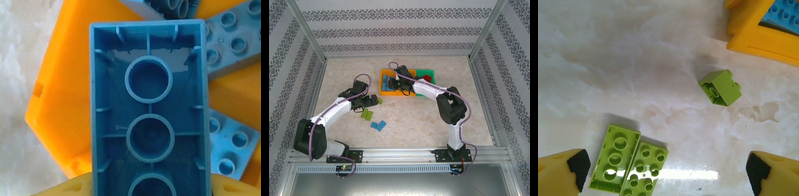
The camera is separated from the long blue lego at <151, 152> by 0.08 metres.
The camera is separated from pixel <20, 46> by 0.28 metres.
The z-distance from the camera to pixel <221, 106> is 0.17 metres.
